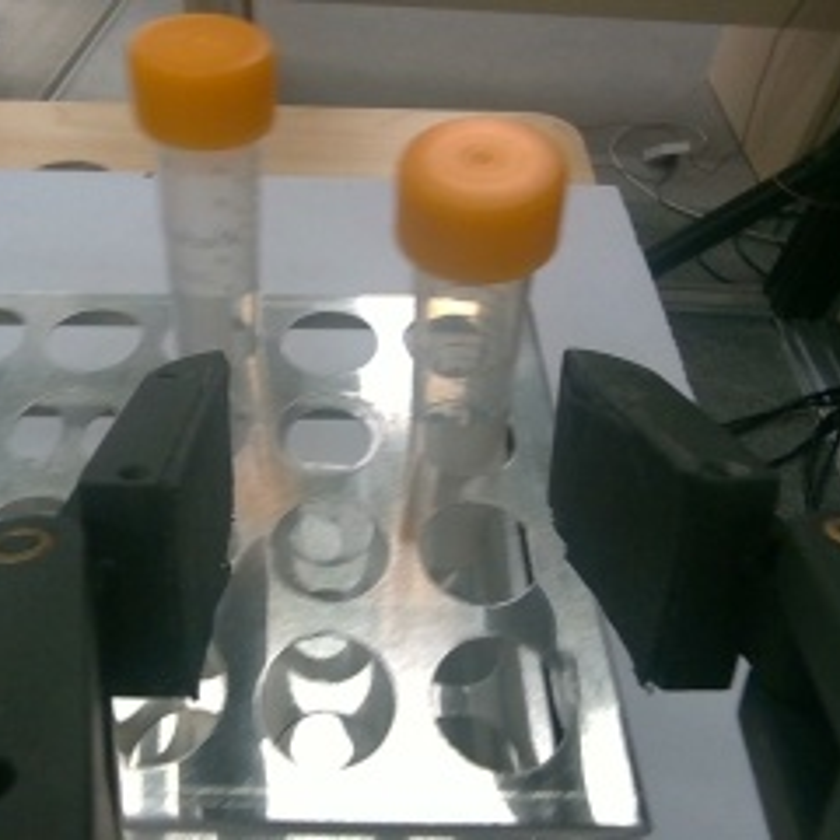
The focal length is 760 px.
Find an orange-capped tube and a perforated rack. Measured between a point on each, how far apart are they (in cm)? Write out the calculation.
Orange-capped tube: pixel (481, 173), depth ≈ 9.0 cm
Perforated rack: pixel (425, 631), depth ≈ 10.9 cm
Gap across the image ≈ 6.0 cm
Depth gap = 10.9 - 9.0 = 1.9 cm
Distance = sqrt(gap across the image^2 + depth gap^2) = sqrt(6.0^2 + 1.9^2) = 6.3 cm
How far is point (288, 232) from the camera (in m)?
0.294
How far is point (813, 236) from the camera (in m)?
1.186
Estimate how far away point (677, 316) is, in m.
1.320
